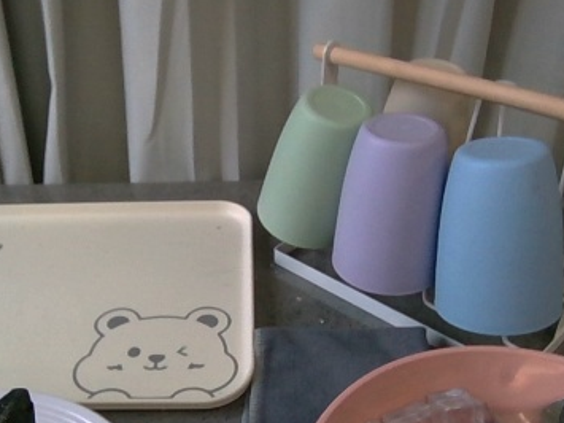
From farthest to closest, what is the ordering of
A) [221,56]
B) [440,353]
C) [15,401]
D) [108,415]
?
1. [221,56]
2. [108,415]
3. [440,353]
4. [15,401]

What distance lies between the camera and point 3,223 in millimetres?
608

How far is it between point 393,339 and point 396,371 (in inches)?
5.62

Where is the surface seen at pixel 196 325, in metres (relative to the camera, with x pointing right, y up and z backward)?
(-0.065, -0.086, -0.474)

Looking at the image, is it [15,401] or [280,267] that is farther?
[280,267]

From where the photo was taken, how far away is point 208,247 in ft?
1.886

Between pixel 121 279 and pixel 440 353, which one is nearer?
pixel 440 353

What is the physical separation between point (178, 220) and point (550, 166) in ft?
1.175

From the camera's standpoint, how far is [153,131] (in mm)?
661

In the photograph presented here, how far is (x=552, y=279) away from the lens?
1.251 feet

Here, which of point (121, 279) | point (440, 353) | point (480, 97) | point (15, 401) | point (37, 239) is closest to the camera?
point (15, 401)

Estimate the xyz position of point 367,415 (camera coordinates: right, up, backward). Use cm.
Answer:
(4.1, -9.9, -30.1)

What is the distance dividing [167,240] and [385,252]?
241 millimetres

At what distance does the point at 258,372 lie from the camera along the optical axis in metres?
0.418

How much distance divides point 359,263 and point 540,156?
130 mm

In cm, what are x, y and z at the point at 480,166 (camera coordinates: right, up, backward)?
(11.1, 2.5, -36.6)

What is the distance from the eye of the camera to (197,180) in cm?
70.0

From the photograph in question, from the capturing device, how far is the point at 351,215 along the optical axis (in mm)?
423

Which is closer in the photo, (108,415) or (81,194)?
(108,415)

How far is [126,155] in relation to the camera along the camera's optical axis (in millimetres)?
700

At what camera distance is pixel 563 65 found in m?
0.636

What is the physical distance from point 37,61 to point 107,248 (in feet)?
0.700

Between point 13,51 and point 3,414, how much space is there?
0.618 m
